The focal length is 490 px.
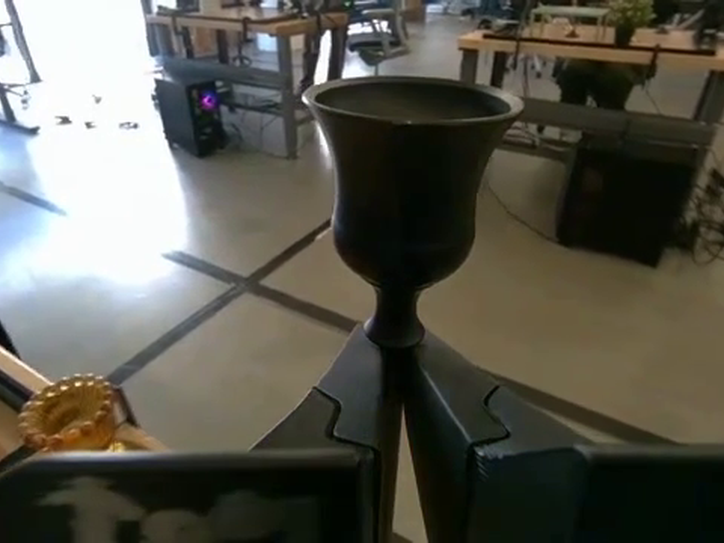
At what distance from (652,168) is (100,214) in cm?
276.7

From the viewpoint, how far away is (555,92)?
2.862 metres

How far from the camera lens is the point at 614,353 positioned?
1809mm

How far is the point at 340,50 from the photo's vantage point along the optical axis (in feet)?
11.735

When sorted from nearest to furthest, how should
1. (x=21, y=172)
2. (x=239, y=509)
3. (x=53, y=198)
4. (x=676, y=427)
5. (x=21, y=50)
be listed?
(x=239, y=509)
(x=676, y=427)
(x=53, y=198)
(x=21, y=172)
(x=21, y=50)

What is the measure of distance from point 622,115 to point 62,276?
8.777ft

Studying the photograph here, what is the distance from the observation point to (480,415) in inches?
2.61

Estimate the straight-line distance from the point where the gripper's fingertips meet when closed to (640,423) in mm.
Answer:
1739

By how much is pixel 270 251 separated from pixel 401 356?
7.666 ft

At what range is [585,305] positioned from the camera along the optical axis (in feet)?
6.686

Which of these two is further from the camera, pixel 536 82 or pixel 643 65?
pixel 536 82

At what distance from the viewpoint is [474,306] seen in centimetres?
204.6

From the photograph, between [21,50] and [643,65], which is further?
[21,50]

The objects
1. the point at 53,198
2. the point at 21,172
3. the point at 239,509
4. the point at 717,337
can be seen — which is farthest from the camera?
the point at 21,172

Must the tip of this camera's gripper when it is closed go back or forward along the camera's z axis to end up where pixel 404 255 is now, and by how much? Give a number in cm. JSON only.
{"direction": "back", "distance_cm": 2.4}

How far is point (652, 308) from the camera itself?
2.025 metres

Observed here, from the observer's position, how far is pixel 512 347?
72.30 inches

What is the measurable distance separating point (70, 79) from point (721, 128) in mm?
5314

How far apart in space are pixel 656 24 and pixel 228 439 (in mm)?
2550

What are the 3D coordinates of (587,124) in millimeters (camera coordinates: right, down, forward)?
(1069, -698, 2321)

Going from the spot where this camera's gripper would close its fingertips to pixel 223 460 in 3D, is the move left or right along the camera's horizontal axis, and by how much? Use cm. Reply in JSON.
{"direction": "left", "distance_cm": 1.8}

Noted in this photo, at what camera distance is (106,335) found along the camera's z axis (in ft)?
6.120

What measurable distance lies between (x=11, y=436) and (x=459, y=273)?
1.949 meters

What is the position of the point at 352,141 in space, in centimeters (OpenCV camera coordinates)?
(-0.2, -2.1, 7.7)

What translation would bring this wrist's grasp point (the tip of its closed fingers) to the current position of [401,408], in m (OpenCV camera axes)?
(-0.001, 0.010, -0.011)

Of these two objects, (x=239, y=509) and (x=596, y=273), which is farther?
(x=596, y=273)

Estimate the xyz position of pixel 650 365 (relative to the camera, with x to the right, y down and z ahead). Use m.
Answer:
(1.028, 0.336, 1.750)
